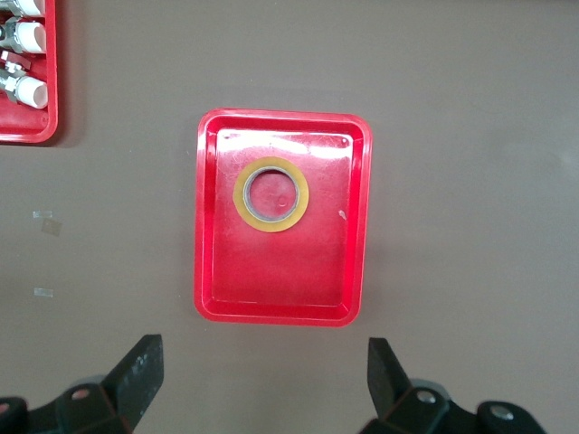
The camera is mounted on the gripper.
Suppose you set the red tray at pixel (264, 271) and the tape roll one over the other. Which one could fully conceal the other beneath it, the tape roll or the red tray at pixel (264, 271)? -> the red tray
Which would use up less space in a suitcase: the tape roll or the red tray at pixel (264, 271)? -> the tape roll
